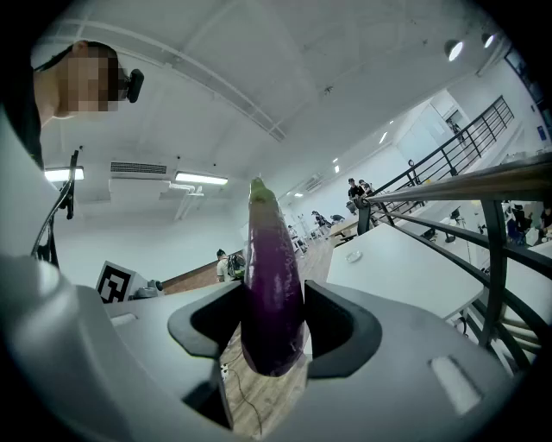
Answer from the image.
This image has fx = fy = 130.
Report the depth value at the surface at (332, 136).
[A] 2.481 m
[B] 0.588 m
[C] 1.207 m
[A] 2.481 m
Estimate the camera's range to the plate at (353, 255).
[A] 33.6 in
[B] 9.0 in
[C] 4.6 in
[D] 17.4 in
[A] 33.6 in
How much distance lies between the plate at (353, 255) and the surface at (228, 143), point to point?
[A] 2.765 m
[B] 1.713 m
[A] 2.765 m
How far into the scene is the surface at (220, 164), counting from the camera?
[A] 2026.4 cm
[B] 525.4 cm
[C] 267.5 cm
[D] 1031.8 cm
[C] 267.5 cm
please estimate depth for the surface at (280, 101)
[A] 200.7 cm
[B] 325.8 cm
[A] 200.7 cm
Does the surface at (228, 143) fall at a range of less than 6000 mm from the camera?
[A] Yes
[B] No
[A] Yes
